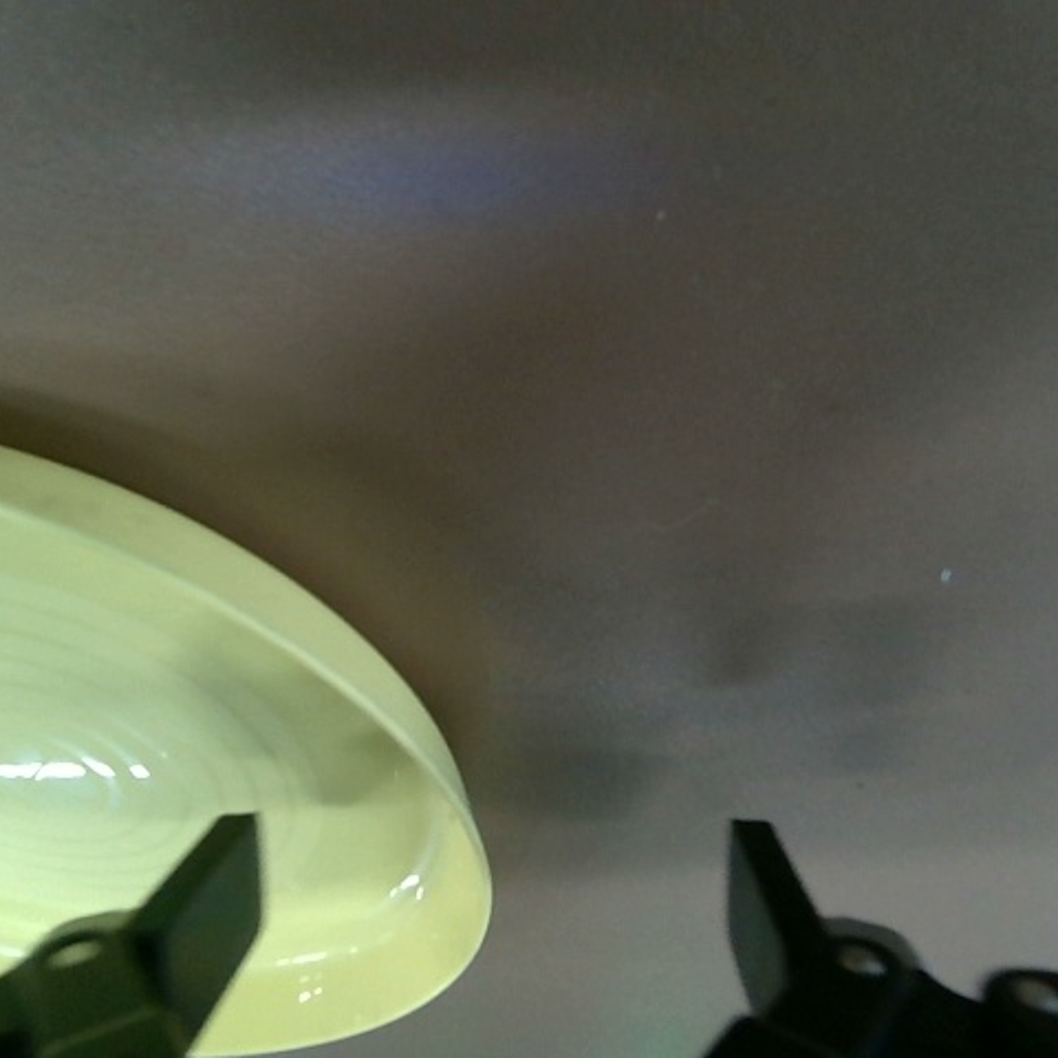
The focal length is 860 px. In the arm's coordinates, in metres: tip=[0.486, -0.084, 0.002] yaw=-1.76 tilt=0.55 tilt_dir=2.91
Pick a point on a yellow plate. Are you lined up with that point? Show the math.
Yellow plate: at (71, 730)
Where the gripper would land: (505, 807)
Offset right in the image ≈ -0.076 m
Offset up in the image ≈ 0.027 m
Image right, in the arm's axes = (cos(yaw), sin(yaw)) = (cos(-1.76), sin(-1.76)) = (-0.188, -0.982)
Image up, in the arm's axes = (-sin(yaw), cos(yaw)) = (0.982, -0.188)
Move = offset right × image right + offset up × image up = -0.076 × (-0.188, -0.982) + 0.027 × (0.982, -0.188) = (0.041, 0.070) m
Target = tip + move = (0.486, -0.084) + (0.041, 0.070) = (0.527, -0.014) m
Distance to move = √(0.041² + 0.070²) = 0.081 m
Lined up (within 0.02 m)? 0.081 ≥ 0.02, so no
